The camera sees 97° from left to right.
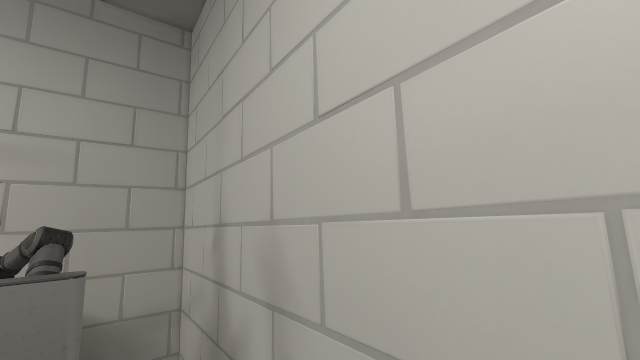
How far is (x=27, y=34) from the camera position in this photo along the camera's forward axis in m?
1.37

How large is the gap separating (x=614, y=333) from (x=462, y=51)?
1.140 feet

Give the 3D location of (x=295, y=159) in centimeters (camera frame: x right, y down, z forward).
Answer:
(-6.2, -5.2, 71.9)

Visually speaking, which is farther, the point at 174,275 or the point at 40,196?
the point at 174,275

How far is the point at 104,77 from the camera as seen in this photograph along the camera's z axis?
5.025 ft

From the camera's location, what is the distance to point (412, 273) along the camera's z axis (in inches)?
16.81

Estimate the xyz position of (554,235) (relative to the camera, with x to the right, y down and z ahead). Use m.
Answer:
(0.243, 0.057, 0.296)

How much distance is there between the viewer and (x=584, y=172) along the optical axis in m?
0.28

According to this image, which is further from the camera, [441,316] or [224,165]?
[224,165]

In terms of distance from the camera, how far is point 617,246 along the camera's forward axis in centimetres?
26.0

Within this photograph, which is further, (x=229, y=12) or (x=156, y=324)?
(x=156, y=324)

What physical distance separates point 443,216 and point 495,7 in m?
0.27

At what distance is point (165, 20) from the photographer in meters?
1.74

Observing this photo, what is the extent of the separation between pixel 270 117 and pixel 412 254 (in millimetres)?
587

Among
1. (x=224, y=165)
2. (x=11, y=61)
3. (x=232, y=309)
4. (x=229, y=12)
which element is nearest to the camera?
(x=232, y=309)

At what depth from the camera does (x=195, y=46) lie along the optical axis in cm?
174.1

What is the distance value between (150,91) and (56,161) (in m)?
0.58

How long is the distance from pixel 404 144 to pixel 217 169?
960 millimetres

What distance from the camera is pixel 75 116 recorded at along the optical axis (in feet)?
4.70

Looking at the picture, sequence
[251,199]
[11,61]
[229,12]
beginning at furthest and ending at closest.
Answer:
[11,61] → [229,12] → [251,199]

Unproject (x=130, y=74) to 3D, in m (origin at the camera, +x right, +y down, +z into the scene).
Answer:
(-1.066, -0.594, 1.607)

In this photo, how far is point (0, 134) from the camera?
49.93 inches

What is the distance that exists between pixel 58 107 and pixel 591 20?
6.301 ft
